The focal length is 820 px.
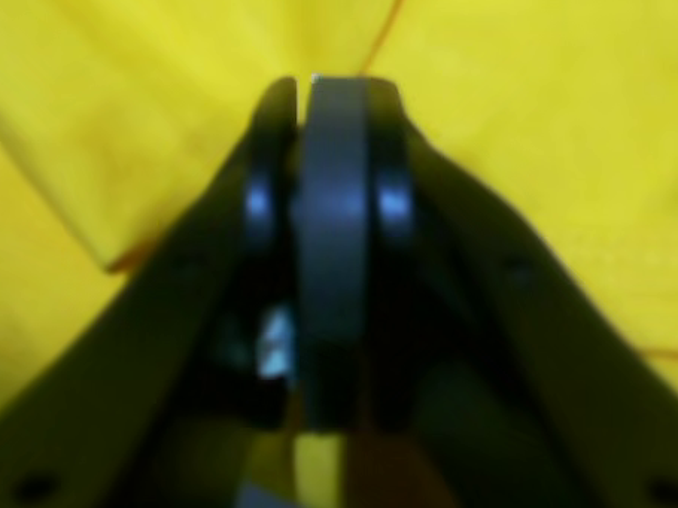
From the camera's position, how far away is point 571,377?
69mm

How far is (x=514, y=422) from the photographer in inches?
2.89

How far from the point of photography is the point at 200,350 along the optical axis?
0.247 ft

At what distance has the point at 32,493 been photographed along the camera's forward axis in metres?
0.059

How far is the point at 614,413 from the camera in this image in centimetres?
6.5

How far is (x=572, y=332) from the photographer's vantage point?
0.074 metres

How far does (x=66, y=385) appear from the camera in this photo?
0.069 m
